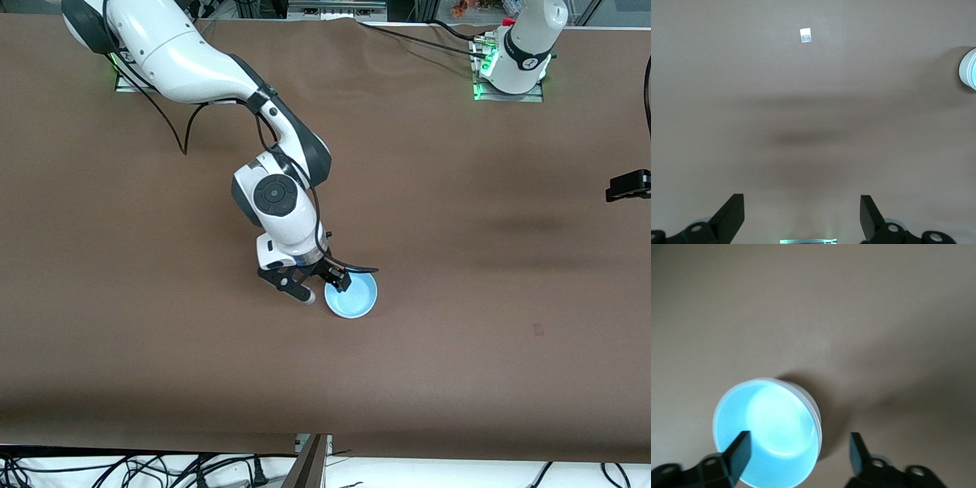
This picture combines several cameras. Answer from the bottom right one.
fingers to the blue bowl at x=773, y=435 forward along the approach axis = 8.5cm
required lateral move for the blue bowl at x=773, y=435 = left
